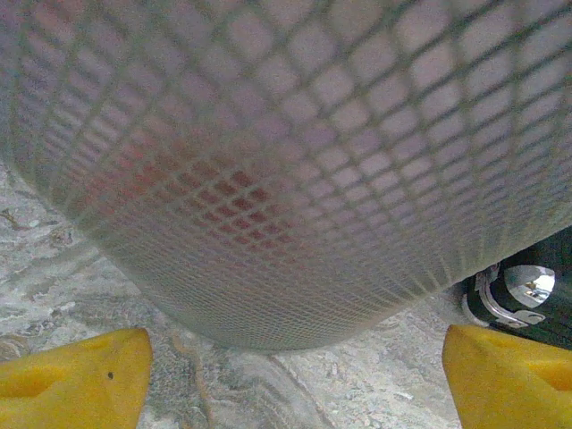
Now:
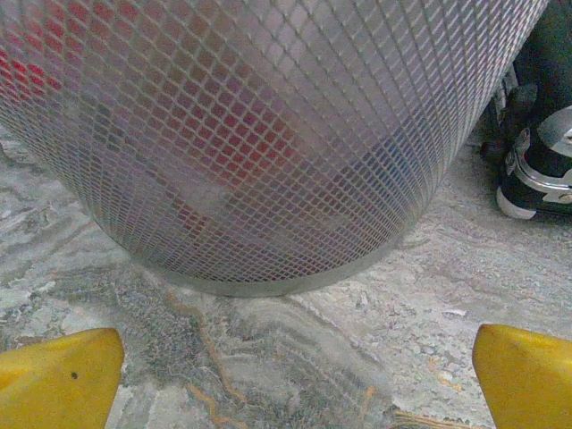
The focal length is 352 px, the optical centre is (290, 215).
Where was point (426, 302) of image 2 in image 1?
[383, 382]
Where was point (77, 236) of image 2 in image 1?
[97, 260]
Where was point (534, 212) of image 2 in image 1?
[487, 324]
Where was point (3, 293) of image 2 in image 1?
[28, 305]
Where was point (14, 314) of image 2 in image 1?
[37, 328]
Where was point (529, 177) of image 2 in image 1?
[489, 301]
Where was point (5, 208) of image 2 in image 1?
[33, 217]
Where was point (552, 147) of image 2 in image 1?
[512, 289]
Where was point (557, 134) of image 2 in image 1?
[520, 280]
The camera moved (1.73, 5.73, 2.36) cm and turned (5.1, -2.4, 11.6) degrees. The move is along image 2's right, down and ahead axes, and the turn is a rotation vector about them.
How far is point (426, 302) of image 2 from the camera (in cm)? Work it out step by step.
In image 1: (383, 382)
Lens distortion: small
Without the rotation = (383, 382) rotated by (-5.1, 2.4, -11.6) degrees = (441, 399)
Parallax in y = 399 - 302 = 97 px
Pixels from centre = 399 - 215 = 184 px
Depth = (focal length × move down - pixels from centre × move ahead) / parallax = (352 × 5.73 - 184 × 2.36) / 97 = (2016.96 - 434.24) / 97 = 1582.72 / 97 = 16.3 cm
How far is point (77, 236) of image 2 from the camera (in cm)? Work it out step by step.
In image 1: (97, 260)
Lens distortion: small
Without the rotation = (97, 260) rotated by (-5.1, 2.4, -11.6) degrees = (128, 327)
Parallax in y = 327 - 236 = 91 px
Pixels from centre = 327 - 215 = 112 px
Depth = (focal length × move down - pixels from centre × move ahead) / parallax = (352 × 5.73 - 112 × 2.36) / 91 = (2016.96 - 264.32) / 91 = 1752.64 / 91 = 19.3 cm
